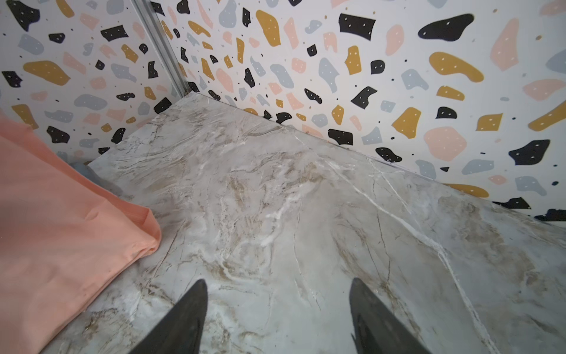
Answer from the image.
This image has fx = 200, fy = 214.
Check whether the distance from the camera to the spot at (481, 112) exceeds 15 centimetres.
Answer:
Yes.
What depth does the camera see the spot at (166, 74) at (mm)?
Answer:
606 millimetres.
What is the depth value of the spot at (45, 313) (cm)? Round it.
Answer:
25 centimetres.
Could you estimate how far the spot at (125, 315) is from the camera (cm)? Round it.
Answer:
27 centimetres.
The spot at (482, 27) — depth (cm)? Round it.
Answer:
22 centimetres.
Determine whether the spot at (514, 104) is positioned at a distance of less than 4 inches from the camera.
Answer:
No.
